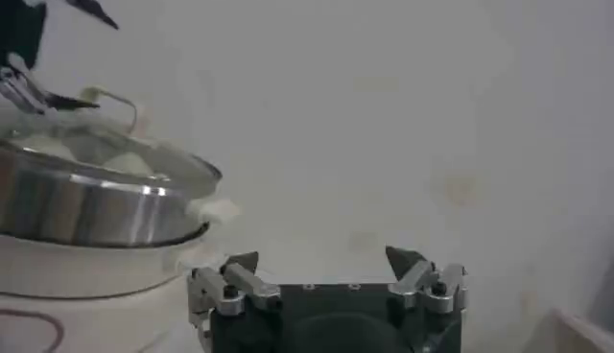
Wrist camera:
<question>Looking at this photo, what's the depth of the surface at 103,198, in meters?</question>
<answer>0.272 meters.</answer>
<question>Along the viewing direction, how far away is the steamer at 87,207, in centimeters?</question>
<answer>26.8 centimeters.</answer>
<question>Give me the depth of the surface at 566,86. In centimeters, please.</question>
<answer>62.3 centimeters.</answer>
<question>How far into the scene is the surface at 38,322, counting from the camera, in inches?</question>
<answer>11.0 inches.</answer>
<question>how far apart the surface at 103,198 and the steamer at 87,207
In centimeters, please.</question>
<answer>1.4 centimeters.</answer>
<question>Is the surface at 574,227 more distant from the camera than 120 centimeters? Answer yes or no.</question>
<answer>No.</answer>
